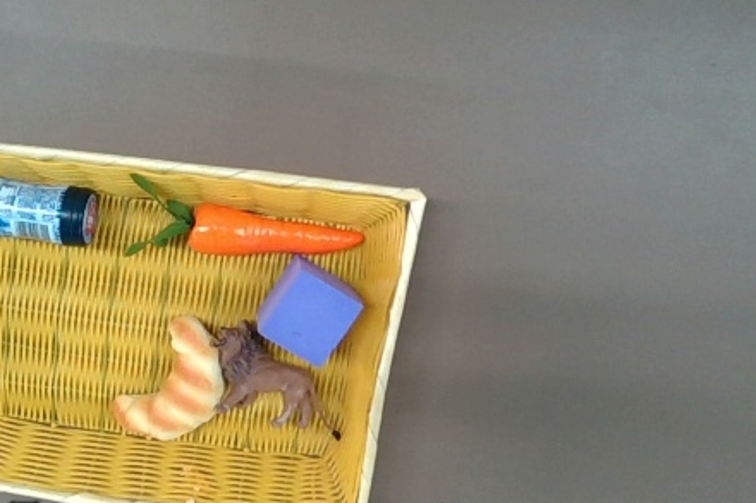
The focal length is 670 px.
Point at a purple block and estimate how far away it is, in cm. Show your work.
Position in the image: (310, 309)
Endpoints: (285, 347), (332, 276)
Size in pixels = √((332 − 285)² + (347 − 276)²) = 85 px
Physical size ≈ 6.9 cm
Distance from the camera = focal length × physical size / size in pixels = 670 × 6.9 / 85 = 54.4 cm
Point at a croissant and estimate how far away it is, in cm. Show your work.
Position in the image: (165, 414)
Endpoints: (144, 434), (212, 340)
Size in pixels = √((212 − 144)² + (434 − 340)²) = 116 px
Physical size ≈ 10.4 cm
Distance from the camera = focal length × physical size / size in pixels = 670 × 10.4 / 116 = 60.1 cm
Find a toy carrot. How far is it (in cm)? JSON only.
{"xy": [219, 229], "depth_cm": 53.5}
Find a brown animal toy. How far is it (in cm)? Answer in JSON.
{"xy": [253, 371], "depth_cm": 57.2}
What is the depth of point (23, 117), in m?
0.55
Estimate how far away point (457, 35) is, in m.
0.54
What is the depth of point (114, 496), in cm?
56.4
